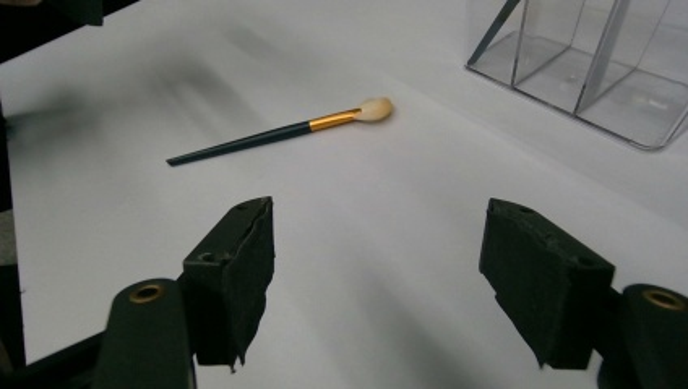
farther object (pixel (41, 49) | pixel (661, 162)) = pixel (41, 49)
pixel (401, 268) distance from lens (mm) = 165
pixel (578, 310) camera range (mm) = 68
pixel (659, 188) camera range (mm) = 159
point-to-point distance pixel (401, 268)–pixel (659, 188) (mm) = 123
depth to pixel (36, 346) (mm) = 186
